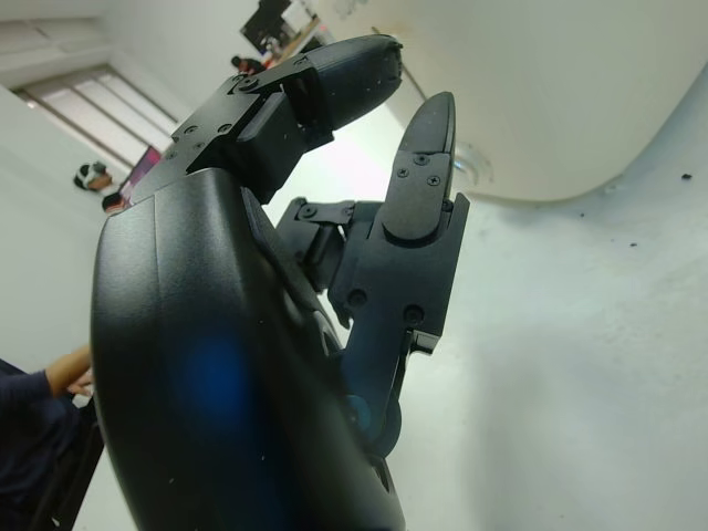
Q: The point at column 461, row 366 from the point at column 678, row 179, distance?
A) 2.5 inches B) 1.2 inches C) 5.4 inches
A: C
Q: the depth at the point at column 456, row 418?
A) 3.8 inches B) 6.3 inches
A: B
Q: Estimate the distance from the camera to the point at column 461, row 366.
A) 6.7 inches B) 29.0 inches C) 3.2 inches D) 14.0 inches
A: A
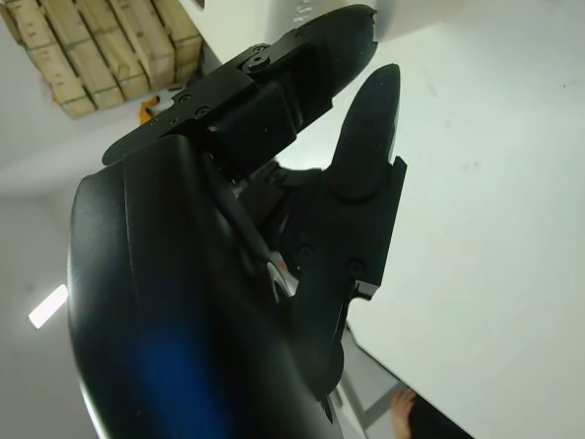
Q: The point at column 567, row 135 from the point at column 539, row 302, distance?
A) 11.5 inches B) 5.9 inches
A: B
Q: the depth at the point at column 539, row 302?
A) 5.1 inches B) 9.8 inches
A: B
Q: Estimate the distance from the camera to the point at column 567, row 135.
A) 6.9 inches B) 4.2 inches
A: A
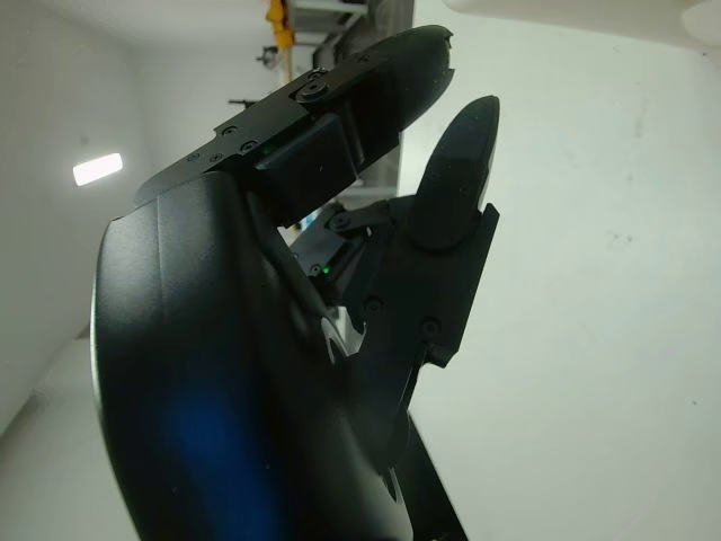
Q: The point at column 708, row 370 from the point at column 512, row 434, distance?
A) 8.7 inches B) 6.1 inches
A: A
Q: the depth at the point at column 708, row 370?
A) 7.3 inches B) 4.1 inches C) 12.9 inches
A: A
Q: Estimate the distance from the camera to the point at column 640, row 521.
A) 4.9 inches B) 8.9 inches
A: B
